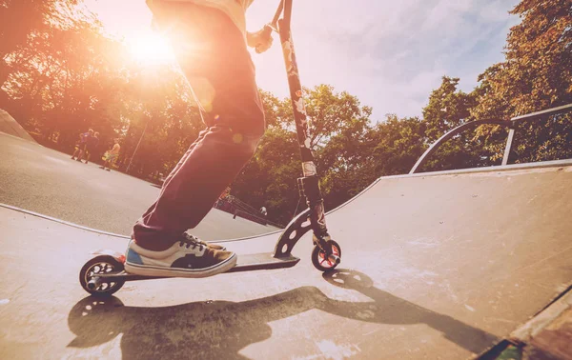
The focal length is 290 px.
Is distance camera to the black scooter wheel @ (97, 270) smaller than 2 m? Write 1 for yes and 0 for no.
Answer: 1
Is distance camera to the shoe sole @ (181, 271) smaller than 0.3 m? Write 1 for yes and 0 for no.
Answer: 0
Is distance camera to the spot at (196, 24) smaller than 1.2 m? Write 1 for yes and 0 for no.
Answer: 1
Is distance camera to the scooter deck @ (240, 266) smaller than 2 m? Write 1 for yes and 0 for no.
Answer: 1
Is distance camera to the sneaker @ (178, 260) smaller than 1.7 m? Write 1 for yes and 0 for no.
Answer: 1
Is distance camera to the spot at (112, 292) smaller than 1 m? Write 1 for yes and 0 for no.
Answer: 1
